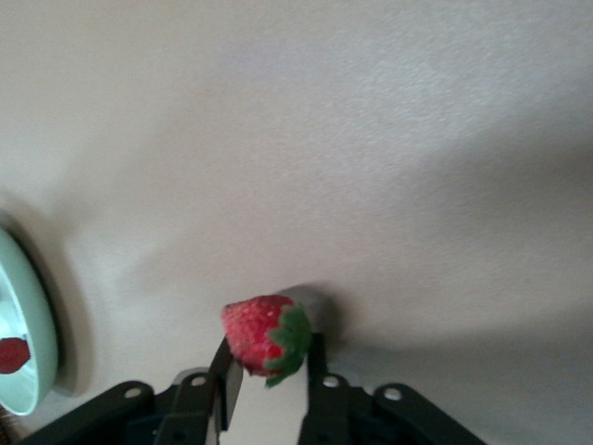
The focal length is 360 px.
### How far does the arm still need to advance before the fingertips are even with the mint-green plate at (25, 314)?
about 105 mm

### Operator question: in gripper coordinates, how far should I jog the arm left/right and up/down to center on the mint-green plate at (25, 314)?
left by 195 mm / down by 21 mm

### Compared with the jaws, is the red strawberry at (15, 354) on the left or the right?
left

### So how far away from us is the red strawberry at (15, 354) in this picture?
about 316 mm

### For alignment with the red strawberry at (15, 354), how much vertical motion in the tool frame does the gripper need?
down by 74 mm

